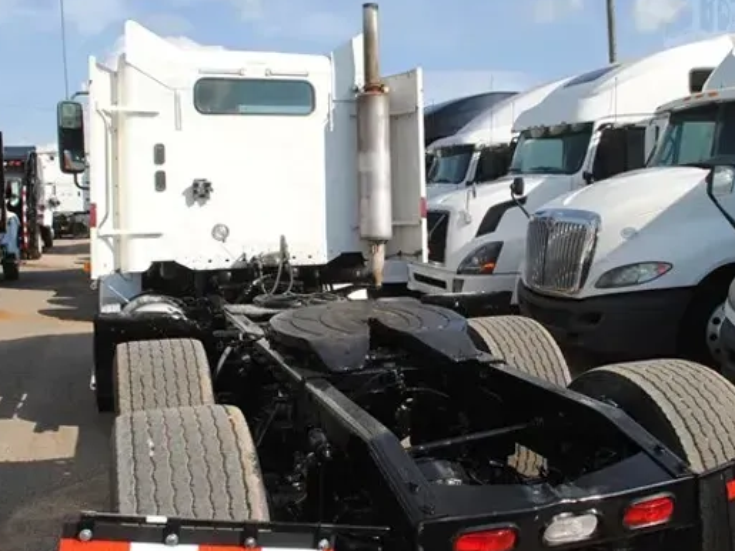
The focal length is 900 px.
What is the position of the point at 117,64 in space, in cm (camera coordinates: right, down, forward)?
(-181, -153, 648)

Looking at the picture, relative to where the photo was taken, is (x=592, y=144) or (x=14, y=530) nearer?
(x=14, y=530)

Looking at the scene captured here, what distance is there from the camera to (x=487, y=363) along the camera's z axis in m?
3.88

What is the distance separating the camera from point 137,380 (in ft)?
14.0

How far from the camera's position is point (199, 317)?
243 inches

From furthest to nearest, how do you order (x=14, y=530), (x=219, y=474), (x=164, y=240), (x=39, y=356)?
(x=39, y=356) → (x=164, y=240) → (x=14, y=530) → (x=219, y=474)

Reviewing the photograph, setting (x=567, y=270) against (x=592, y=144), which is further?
(x=592, y=144)

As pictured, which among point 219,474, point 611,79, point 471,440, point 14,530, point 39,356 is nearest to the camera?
point 219,474

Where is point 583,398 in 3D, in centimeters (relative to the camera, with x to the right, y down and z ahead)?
(80, 46, 334)

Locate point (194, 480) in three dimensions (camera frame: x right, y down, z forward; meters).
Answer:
(-0.54, 0.64, 2.82)

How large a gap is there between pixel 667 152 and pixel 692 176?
37.7 inches

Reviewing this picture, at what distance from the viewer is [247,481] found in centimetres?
283

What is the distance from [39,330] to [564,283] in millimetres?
6757

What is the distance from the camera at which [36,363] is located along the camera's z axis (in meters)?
8.60

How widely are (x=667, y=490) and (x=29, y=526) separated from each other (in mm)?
3166

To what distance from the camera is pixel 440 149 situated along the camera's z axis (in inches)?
590

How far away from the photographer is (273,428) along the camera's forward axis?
4248 millimetres

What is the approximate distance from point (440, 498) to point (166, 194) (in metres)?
4.62

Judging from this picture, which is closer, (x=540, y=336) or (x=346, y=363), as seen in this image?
(x=346, y=363)

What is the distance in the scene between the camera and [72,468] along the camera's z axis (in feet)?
17.6

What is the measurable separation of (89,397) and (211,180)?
1.99 metres

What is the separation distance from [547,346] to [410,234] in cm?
259

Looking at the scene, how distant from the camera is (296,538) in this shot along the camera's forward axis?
243cm
